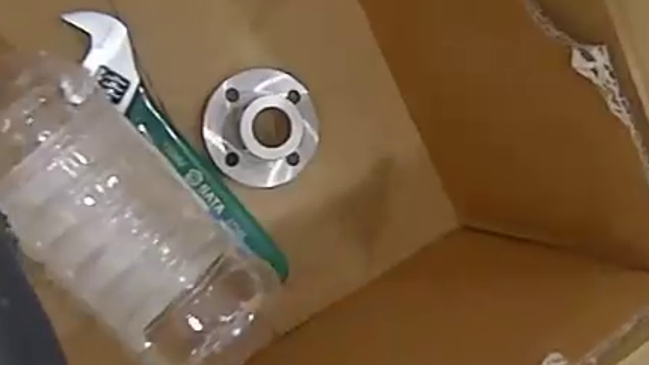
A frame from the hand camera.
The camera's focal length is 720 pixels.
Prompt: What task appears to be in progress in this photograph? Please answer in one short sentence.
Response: Several objects appear to be being placed into or picked out of a box.

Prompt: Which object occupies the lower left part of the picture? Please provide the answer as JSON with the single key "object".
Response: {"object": "clear plastic bottle"}

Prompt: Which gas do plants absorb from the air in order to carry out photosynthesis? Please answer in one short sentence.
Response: Plants absorb carbon dioxide from the air for photosynthesis.

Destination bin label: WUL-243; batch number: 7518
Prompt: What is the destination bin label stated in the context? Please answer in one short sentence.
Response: The destination bin label is WUL-243.

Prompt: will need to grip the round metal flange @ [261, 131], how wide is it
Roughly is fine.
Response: It's about 53 millimeters across.

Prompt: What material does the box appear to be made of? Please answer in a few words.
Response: Brown cardboard

